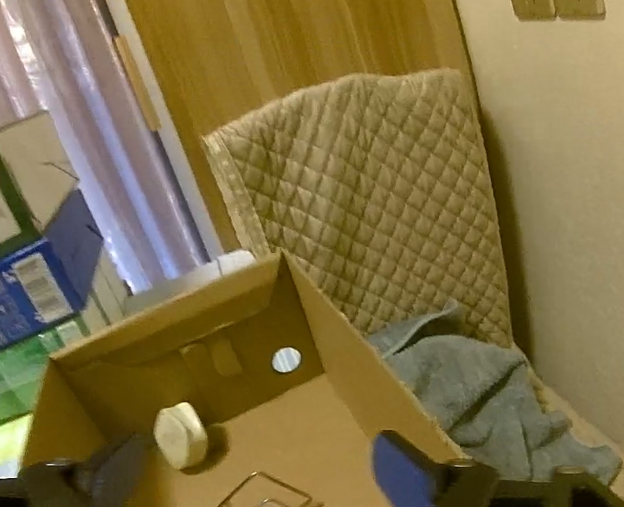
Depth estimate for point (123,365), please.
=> 36.8 centimeters
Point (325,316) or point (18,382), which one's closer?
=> Point (325,316)
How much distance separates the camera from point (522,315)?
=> 93.8 centimeters
